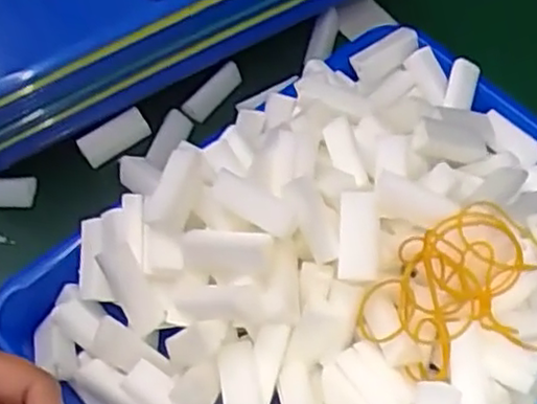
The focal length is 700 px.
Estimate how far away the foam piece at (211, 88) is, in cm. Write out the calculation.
Opposite edges: (188, 117), (238, 69)
True size ≈ 4.8 cm
Apparent size = √((238 - 188)² + (117 - 69)²) = 69 px
Distance = focal length × true size / apparent size = 700 × 4.8 / 69 = 48.7 cm
